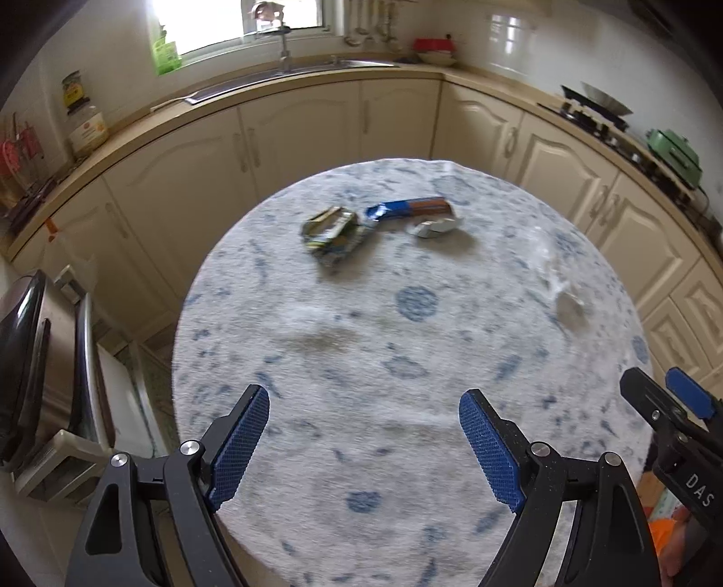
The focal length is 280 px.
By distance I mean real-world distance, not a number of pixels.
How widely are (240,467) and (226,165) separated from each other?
869mm

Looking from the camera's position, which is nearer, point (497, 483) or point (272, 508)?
point (497, 483)

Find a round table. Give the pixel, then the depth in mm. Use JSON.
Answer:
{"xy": [406, 451], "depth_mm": 183}

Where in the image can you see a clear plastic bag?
(567,296)

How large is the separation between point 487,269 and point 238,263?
0.885 feet

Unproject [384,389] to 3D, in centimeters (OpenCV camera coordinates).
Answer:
(1.7, 5.7, 20.9)

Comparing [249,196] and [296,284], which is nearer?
[296,284]

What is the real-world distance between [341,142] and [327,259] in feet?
2.749

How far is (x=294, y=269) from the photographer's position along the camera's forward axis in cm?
27.3

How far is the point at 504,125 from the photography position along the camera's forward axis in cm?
78.8

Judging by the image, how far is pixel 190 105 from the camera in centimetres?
52.1

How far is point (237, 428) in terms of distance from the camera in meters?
0.081

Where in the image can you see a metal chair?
(53, 352)

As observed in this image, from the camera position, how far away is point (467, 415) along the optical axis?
0.105m

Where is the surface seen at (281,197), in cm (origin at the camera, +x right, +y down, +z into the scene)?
(-11.0, -16.1, 34.5)

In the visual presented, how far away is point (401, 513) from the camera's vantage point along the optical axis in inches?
6.19

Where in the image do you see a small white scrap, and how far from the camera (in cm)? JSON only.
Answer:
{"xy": [436, 227], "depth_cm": 28.8}

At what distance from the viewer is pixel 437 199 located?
319 mm

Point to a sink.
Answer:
[264,75]

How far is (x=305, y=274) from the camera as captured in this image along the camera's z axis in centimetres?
26.9

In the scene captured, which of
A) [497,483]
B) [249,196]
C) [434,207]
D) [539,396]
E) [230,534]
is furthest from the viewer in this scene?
[249,196]

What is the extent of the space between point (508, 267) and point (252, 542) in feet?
1.164
